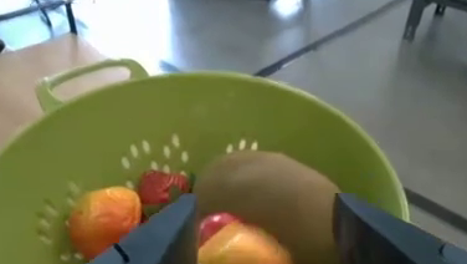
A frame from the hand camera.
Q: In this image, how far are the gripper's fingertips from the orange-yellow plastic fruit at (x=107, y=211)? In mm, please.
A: 85 millimetres
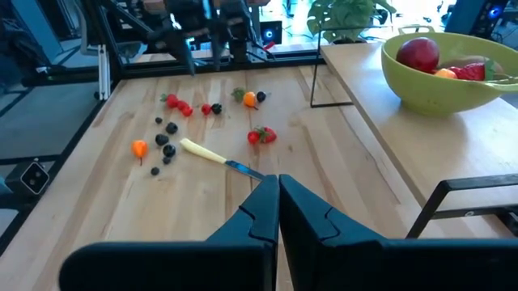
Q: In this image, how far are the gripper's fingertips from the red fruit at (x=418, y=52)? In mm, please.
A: 302 millimetres
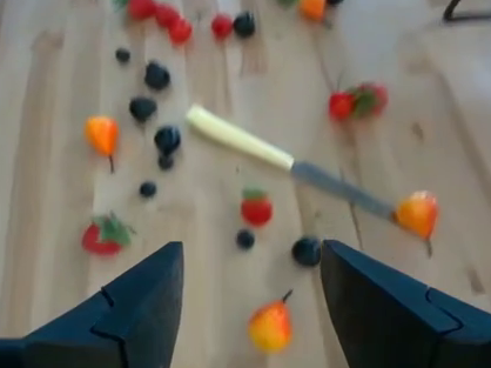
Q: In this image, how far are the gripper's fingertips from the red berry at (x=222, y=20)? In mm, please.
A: 370 millimetres
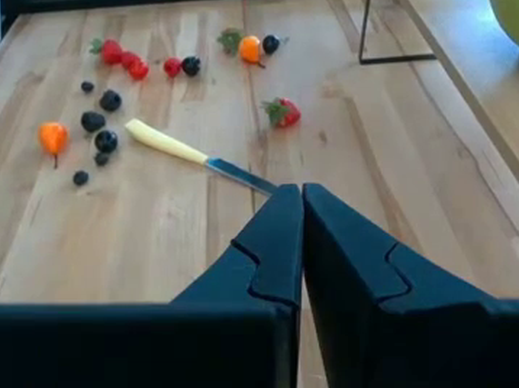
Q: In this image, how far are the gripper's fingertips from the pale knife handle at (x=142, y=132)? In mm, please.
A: 432 millimetres
